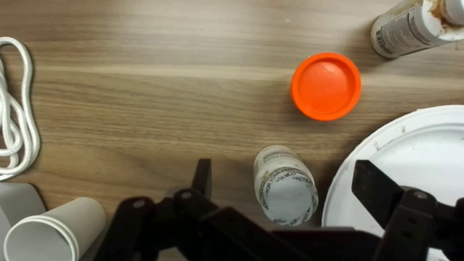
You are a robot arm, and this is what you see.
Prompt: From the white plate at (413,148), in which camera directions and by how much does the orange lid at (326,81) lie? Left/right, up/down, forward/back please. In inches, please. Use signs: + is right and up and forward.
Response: (-3.9, 2.1, -2.1)

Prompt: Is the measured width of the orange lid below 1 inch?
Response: No

